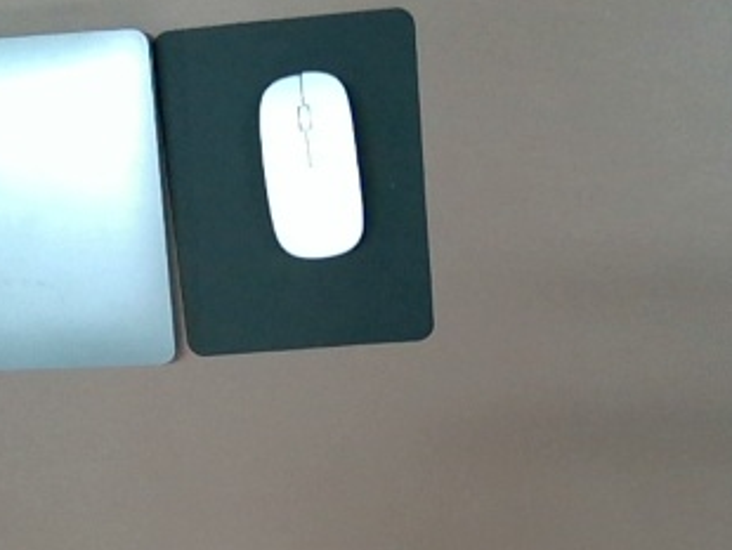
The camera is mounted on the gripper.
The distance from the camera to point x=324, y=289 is 60.3 centimeters.
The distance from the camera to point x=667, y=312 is 60.2 centimeters.
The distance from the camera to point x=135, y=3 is 58.3 centimeters.
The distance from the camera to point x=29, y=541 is 62.6 centimeters.
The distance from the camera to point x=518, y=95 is 58.7 centimeters.
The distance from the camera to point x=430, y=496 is 61.9 centimeters.
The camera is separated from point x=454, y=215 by 59.7 centimeters.
